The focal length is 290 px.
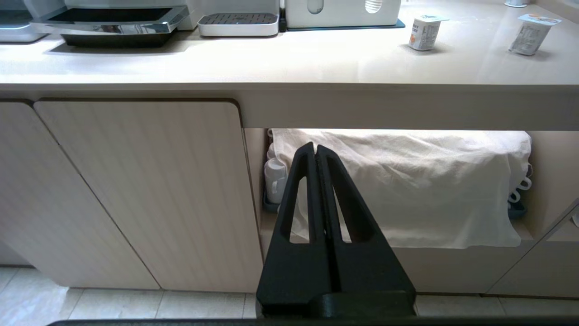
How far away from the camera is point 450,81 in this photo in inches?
20.55

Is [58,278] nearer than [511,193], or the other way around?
[511,193]

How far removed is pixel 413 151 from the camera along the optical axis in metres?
0.853

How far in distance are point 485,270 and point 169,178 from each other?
1.036 metres

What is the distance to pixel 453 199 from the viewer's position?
841 mm

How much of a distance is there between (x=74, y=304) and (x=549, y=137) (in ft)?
5.618

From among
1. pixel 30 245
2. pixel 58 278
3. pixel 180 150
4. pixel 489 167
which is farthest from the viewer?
pixel 58 278

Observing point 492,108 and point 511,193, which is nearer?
point 492,108

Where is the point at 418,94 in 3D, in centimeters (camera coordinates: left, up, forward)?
(-23.3, 13.0, 53.2)

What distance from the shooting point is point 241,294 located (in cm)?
115.1

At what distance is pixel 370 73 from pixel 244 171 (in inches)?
13.22

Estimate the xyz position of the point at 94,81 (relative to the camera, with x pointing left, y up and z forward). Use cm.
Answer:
(36.6, 15.9, 54.5)

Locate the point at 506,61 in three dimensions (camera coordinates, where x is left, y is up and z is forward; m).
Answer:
(-0.432, 0.210, 0.583)

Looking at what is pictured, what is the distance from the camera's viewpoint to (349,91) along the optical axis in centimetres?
53.4

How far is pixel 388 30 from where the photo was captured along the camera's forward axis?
720 millimetres

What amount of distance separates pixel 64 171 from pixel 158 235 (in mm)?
297

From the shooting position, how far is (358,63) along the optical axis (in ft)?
1.907

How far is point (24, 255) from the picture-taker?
1033 mm

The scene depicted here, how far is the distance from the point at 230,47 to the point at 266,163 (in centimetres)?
33.5

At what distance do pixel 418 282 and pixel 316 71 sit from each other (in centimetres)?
87.7

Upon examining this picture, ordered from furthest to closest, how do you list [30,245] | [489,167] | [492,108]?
[30,245], [489,167], [492,108]

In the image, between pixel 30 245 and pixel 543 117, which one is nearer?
pixel 543 117

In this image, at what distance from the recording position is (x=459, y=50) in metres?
0.624
